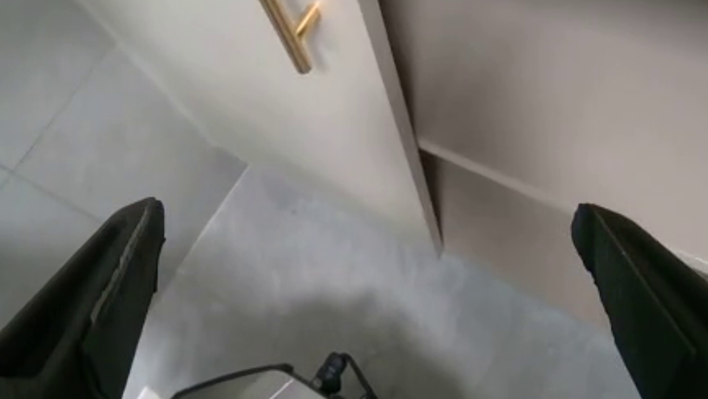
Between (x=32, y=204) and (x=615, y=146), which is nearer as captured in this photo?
(x=615, y=146)

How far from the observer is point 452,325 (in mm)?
814

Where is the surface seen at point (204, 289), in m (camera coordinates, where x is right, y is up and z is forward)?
(-0.270, -0.165, 0.965)

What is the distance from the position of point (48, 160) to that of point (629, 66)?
0.653 m

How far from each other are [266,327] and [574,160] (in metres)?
0.620

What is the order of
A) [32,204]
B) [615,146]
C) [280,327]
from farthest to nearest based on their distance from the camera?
[280,327]
[32,204]
[615,146]

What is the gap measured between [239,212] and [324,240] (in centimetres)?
17.8

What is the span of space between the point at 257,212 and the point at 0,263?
16.14 inches

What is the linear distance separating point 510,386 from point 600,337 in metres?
0.141

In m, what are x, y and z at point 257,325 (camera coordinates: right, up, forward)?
(-0.166, -0.219, 0.917)

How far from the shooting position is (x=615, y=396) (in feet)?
2.359

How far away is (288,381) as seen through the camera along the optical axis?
0.776 metres

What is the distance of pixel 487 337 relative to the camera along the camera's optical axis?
79.4cm

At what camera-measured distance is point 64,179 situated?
0.708 metres

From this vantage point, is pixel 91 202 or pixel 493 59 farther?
pixel 91 202

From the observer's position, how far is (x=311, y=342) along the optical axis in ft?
2.878

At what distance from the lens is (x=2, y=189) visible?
0.645 metres

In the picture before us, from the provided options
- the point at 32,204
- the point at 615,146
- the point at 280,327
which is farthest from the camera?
the point at 280,327

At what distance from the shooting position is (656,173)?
1.385 ft

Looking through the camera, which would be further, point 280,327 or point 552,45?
point 280,327

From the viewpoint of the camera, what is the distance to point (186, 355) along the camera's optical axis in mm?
942

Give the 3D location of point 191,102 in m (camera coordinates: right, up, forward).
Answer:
(-0.229, 0.136, 0.764)

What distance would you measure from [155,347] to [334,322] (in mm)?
347
